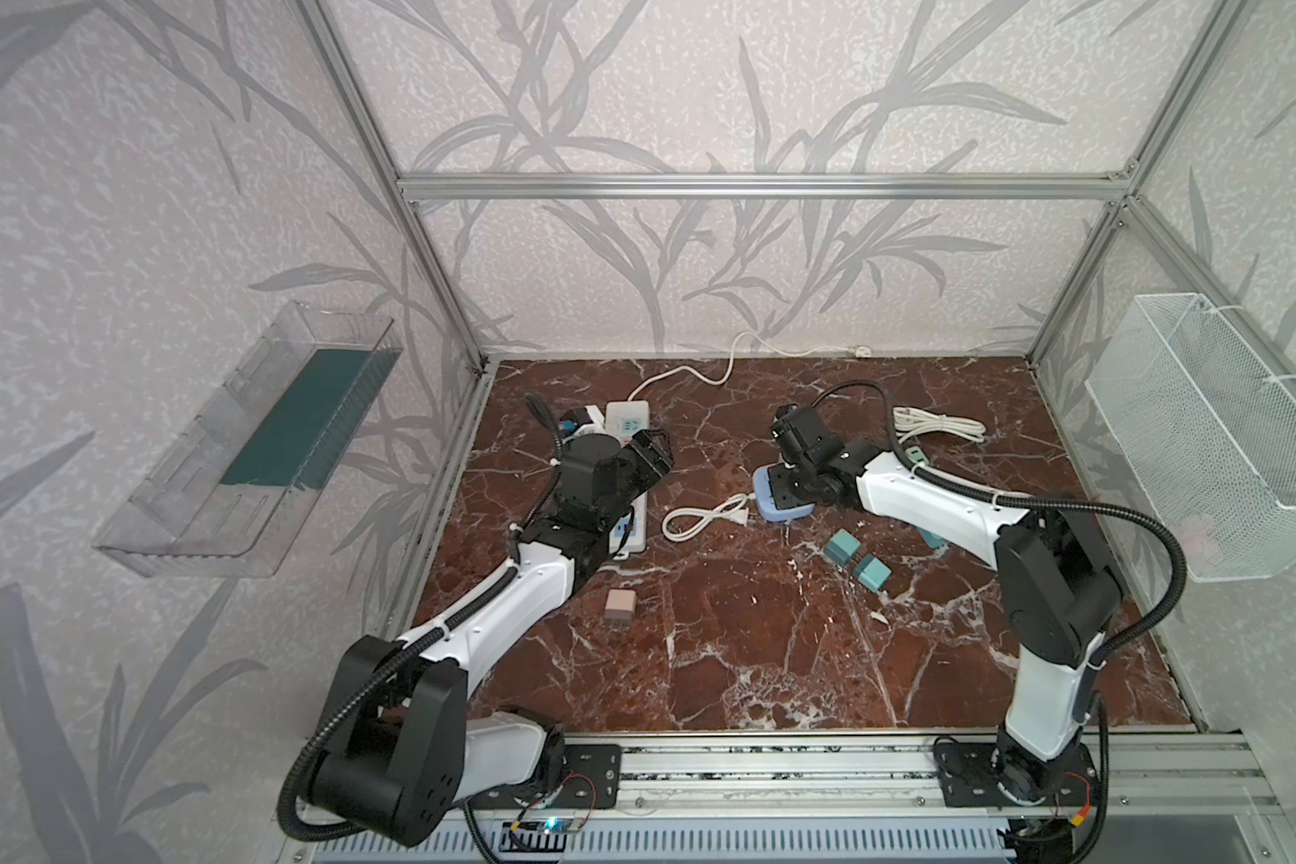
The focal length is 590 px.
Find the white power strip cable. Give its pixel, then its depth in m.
(861, 352), 1.259 m
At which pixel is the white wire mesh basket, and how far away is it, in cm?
(1226, 491), 79.0 cm
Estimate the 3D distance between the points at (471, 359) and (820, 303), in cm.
74.6
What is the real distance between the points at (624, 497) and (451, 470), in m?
0.538
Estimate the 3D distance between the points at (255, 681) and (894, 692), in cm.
81.7
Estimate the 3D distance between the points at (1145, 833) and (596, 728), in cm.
69.9
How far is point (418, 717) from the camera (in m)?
0.418
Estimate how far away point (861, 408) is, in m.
1.168
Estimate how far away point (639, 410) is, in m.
1.132
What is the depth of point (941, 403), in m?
1.181
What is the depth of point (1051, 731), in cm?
61.0
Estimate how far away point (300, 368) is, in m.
0.779
